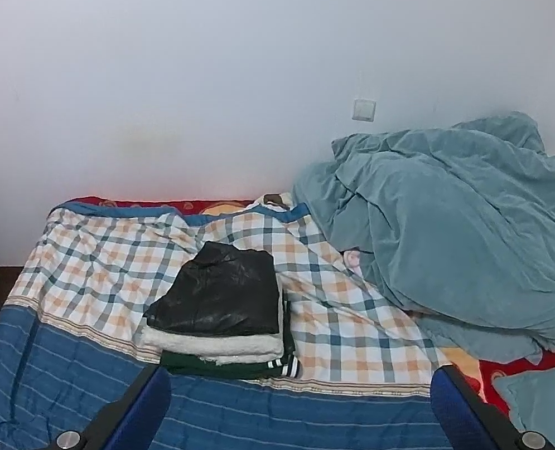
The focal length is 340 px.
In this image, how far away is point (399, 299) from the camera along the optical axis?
1003mm

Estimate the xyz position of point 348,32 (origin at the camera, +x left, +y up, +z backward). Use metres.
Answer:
(-0.250, 0.739, -1.144)

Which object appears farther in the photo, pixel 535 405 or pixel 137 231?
pixel 137 231

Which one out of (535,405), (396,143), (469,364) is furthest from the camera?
(396,143)

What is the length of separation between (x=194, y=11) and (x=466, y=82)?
1101 mm

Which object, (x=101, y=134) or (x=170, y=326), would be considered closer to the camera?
(x=170, y=326)

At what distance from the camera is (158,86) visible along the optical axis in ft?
4.17

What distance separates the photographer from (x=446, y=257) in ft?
3.18

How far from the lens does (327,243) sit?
4.011 feet

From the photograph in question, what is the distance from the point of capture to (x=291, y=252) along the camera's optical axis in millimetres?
1256

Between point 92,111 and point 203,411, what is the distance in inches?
50.09

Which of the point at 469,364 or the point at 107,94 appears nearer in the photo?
the point at 469,364

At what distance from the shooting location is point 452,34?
108.3 centimetres

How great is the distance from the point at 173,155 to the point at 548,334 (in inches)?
63.90

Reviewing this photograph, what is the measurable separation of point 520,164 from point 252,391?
117.1 cm

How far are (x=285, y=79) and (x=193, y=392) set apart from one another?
3.748 ft

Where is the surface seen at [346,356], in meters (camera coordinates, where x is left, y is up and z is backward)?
(-0.203, -0.390, -0.963)

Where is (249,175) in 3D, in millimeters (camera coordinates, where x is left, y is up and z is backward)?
(125, 222, -1539)

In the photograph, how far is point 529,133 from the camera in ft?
3.62

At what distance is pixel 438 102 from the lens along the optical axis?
1283 millimetres

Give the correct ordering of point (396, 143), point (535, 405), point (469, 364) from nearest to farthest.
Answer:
point (535, 405), point (469, 364), point (396, 143)

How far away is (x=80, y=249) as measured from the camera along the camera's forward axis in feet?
4.22

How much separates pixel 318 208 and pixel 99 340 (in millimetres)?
873
